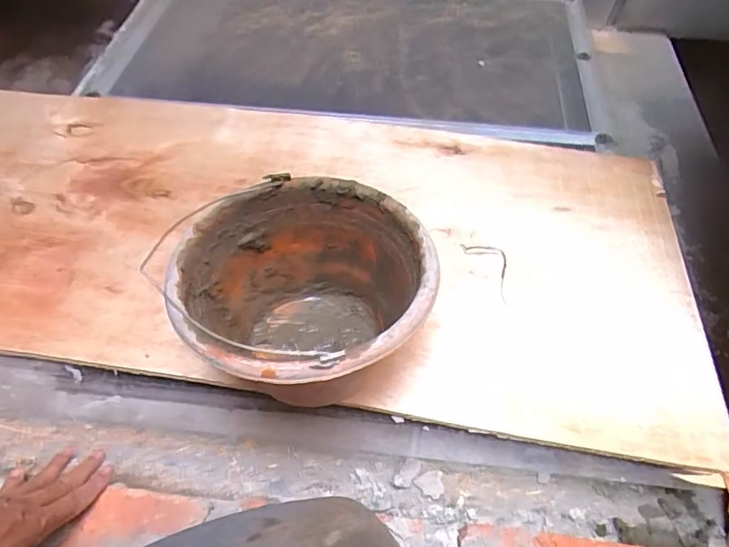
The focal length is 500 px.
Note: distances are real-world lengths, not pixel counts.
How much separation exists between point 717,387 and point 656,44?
3.232 feet

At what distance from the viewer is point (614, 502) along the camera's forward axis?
60.2cm

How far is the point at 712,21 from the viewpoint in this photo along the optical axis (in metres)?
1.228

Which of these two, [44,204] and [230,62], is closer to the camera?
[44,204]

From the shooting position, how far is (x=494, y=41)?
110.2 cm

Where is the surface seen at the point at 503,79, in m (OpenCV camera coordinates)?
(0.283, -0.396, 1.024)

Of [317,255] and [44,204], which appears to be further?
[44,204]

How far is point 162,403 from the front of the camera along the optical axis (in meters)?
0.637

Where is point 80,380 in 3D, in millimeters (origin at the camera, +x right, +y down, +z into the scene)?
(-345, 129, 609)

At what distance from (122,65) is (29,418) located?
0.656 m

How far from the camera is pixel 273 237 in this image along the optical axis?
1.915 ft

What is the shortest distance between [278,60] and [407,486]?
0.828 meters

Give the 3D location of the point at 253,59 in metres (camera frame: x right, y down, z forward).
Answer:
(-0.224, -0.430, 1.012)

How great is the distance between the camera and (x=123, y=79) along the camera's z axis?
3.070ft

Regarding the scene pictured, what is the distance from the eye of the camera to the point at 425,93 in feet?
3.080

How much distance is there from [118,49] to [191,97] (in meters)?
0.185

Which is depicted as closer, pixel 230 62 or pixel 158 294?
pixel 158 294

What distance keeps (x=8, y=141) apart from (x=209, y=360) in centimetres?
65.6

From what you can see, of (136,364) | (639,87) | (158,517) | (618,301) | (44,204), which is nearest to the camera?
(158,517)

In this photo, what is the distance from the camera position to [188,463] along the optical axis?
60.9cm

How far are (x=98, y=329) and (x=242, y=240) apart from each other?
240 mm

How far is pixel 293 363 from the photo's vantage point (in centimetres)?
41.6

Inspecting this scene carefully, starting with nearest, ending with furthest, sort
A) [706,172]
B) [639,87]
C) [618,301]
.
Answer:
[618,301] → [706,172] → [639,87]
